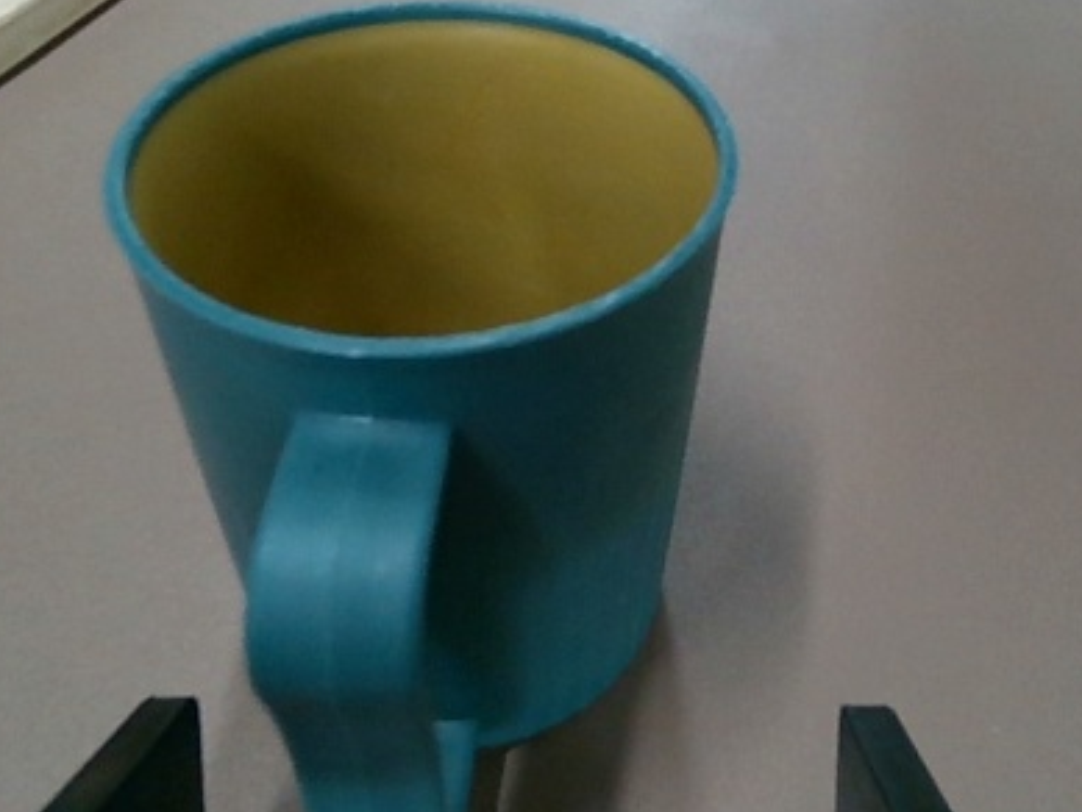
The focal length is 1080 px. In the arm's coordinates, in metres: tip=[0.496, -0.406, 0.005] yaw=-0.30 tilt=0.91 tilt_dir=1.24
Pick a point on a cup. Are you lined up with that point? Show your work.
Cup: at (424, 365)
Going straight down, the gripper lands at: (525, 722)
Gap right in the image ≈ -0.009 m
Gap up in the image ≈ 0.001 m
Image right, in the arm's axes = (cos(yaw), sin(yaw)) = (cos(-0.30), sin(-0.30)) = (0.955, -0.296)
Image up, in the arm's axes = (-sin(yaw), cos(yaw)) = (0.296, 0.955)
Move = gap right × image right + gap up × image up = -0.009 × (0.955, -0.296) + 0.001 × (0.296, 0.955) = (-0.008, 0.004) m
Target = tip + move = (0.496, -0.406) + (-0.008, 0.004) = (0.488, -0.402) m
Length of the move = √((-0.008)² + 0.004²) = 0.009 m
Lined up (within 0.02 m)? 0.009 < 0.02, so yes
